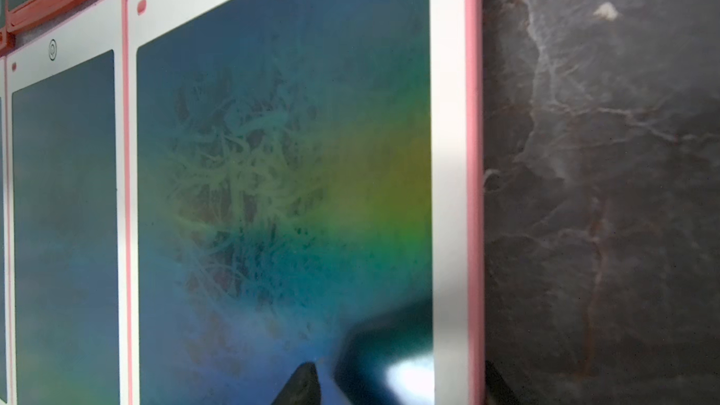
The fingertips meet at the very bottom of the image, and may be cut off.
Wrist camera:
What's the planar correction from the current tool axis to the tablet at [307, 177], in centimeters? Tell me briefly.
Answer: Move the gripper 3.0 centimeters left and 4.1 centimeters up.
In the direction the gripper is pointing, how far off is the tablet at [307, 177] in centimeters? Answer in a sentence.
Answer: The approach depth from the fingertips to the tablet at [307, 177] is about 4.0 centimeters.
